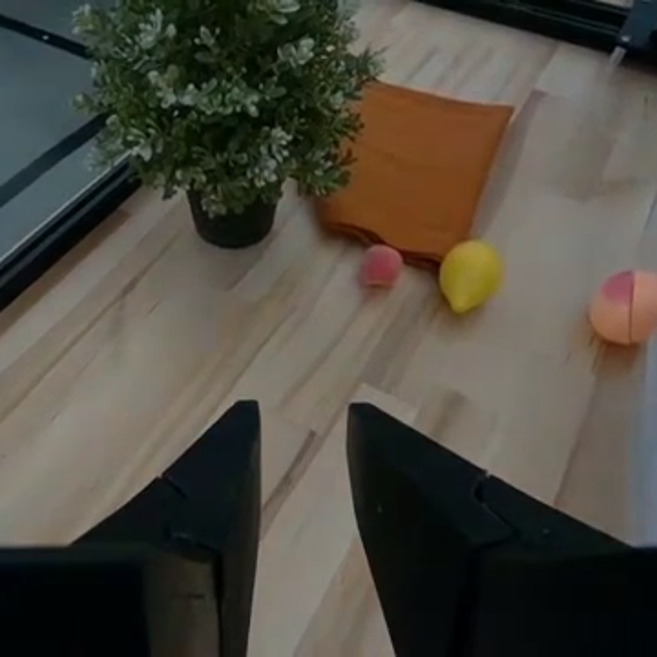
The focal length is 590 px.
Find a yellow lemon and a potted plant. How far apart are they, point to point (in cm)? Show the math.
Yellow lemon: at (473, 267), depth ≈ 41.6 cm
Potted plant: at (230, 75), depth ≈ 33.1 cm
Offset across the image ≈ 19.5 cm
Depth offset = 41.6 - 33.1 = 8.5 cm
Total distance = √(offset across the image² + depth offset²) = √(19.5² + 8.5²) = 21.3 cm
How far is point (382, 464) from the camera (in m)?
0.085
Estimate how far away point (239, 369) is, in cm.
41.0
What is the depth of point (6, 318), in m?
0.436
